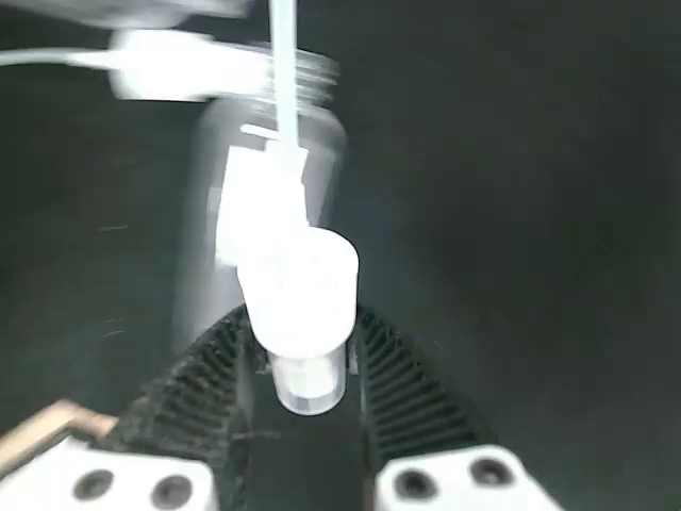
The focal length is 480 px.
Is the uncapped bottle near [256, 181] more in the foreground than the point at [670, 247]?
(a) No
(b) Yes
b
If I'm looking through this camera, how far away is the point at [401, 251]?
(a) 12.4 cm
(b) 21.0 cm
b
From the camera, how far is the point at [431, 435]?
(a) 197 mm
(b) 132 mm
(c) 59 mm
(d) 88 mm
d
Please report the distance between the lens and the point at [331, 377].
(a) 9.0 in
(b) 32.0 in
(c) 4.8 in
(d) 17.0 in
c
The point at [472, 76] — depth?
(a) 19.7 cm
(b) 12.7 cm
a
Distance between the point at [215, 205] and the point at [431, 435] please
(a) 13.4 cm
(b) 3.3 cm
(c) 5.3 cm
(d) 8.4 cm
a
